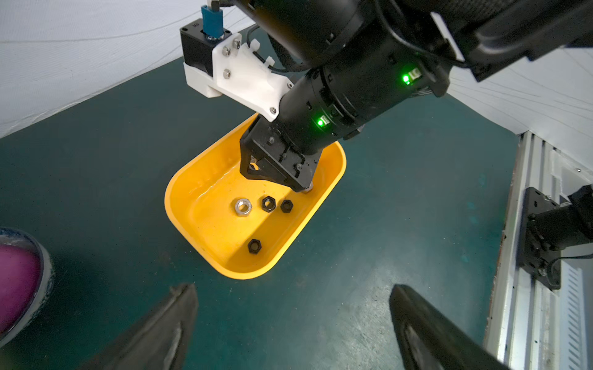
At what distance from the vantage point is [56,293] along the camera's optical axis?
239mm

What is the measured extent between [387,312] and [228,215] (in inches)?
10.38

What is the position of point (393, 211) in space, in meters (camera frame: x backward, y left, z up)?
(-0.370, -0.179, -0.055)

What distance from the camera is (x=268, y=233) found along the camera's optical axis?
31.0cm

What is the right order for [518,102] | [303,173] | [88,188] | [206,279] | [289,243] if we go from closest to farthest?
[303,173] → [289,243] → [206,279] → [88,188] → [518,102]

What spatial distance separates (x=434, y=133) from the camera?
1.594ft

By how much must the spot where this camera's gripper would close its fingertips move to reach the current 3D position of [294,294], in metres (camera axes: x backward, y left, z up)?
(-0.188, -0.002, -0.097)

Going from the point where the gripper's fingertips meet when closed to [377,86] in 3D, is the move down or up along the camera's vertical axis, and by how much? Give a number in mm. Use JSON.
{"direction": "up", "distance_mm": 105}

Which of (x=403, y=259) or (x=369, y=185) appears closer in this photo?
(x=403, y=259)

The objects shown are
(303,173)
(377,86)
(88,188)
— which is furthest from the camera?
(88,188)

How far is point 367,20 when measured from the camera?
113 millimetres

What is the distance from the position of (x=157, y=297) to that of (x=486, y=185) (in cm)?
61.9

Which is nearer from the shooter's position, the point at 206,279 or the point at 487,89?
the point at 206,279

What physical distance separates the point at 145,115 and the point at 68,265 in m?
0.233

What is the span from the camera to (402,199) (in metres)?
0.385

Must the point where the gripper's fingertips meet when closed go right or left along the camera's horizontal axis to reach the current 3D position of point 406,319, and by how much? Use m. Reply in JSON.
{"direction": "right", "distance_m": 0.047}

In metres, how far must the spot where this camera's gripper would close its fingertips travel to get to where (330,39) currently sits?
0.128

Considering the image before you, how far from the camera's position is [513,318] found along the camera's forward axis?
32.3 centimetres

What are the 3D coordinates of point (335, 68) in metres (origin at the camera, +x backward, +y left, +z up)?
(-0.139, -0.028, 0.069)

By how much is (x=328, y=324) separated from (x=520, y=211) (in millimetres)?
458

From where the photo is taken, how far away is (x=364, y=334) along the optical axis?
27.7 centimetres

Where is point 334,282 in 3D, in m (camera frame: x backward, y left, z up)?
(-0.299, -0.059, -0.141)

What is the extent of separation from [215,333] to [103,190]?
24.4cm

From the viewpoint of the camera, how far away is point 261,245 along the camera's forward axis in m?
0.294

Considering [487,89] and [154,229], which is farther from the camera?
[487,89]

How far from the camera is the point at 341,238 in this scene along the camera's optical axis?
331 millimetres

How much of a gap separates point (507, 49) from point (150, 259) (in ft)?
1.194
